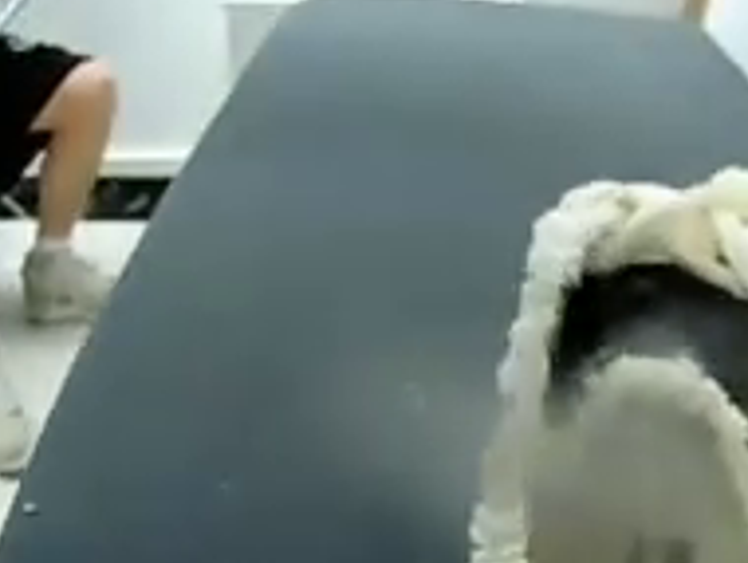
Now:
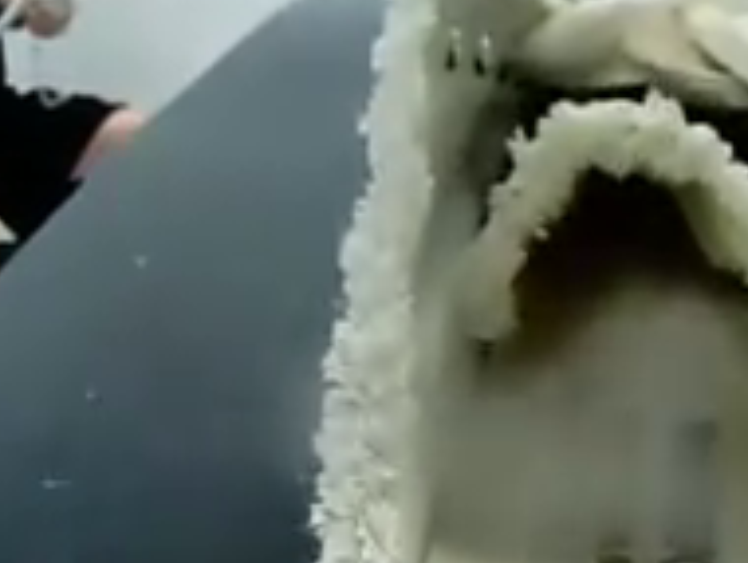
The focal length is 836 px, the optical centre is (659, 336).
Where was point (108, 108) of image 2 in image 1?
[73, 59]
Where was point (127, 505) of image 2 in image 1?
out of view
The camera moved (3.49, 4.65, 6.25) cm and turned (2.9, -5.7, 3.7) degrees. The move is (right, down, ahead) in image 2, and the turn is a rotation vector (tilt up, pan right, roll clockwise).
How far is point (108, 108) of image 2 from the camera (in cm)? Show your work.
Match in image 1: (73, 59)
Lens distortion: too large to triangulate
Depth by eye ≈ 107.9 cm
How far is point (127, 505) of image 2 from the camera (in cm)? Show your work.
Match in image 1: out of view, so can't triangulate
Depth by eye ≈ 14.5 cm
